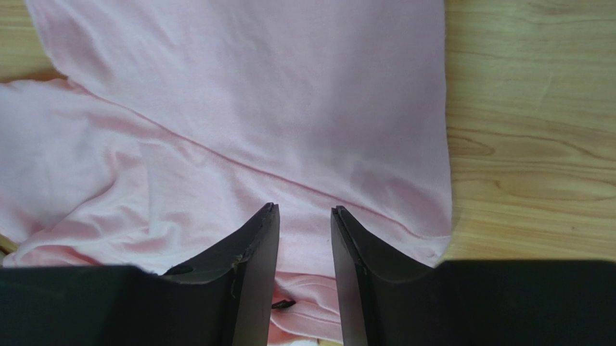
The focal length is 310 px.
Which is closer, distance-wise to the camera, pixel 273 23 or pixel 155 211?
pixel 273 23

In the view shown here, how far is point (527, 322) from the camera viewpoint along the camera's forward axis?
30mm

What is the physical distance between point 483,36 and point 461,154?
49 mm

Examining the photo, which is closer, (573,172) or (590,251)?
(573,172)

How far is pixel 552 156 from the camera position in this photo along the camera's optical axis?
11.9cm

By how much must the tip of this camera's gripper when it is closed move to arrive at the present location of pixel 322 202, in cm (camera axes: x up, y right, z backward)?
(0.0, 1.1, -2.6)

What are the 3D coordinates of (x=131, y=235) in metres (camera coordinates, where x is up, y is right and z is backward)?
(-0.058, -0.159, -0.285)

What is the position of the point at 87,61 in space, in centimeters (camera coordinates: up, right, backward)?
(5.6, -11.0, -15.6)

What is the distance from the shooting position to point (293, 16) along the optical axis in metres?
0.113

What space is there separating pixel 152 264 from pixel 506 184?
32.1 centimetres

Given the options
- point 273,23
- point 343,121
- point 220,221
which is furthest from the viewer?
point 220,221

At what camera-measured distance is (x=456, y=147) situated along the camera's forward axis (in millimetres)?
129

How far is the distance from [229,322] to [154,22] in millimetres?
127

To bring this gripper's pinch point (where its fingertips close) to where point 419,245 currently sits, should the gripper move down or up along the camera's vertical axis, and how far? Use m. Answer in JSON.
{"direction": "down", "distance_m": 0.023}

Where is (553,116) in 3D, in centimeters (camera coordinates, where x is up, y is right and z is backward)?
(2.0, 8.9, -10.9)

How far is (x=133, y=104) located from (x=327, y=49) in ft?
0.377

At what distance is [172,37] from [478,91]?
125 mm

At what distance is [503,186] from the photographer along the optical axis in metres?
0.135

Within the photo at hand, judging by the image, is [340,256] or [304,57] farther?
[304,57]

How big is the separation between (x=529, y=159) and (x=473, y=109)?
0.033 m

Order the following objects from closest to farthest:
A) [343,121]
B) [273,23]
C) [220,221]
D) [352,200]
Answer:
[273,23]
[343,121]
[352,200]
[220,221]

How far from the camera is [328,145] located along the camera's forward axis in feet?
0.485

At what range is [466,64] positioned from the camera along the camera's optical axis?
0.106 m

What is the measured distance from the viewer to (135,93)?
162mm

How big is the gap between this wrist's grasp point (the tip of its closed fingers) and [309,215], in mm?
38

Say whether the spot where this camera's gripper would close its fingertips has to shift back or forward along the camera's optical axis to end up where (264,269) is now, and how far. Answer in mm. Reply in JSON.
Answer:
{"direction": "back", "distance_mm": 46}

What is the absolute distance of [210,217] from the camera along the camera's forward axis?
0.736 feet
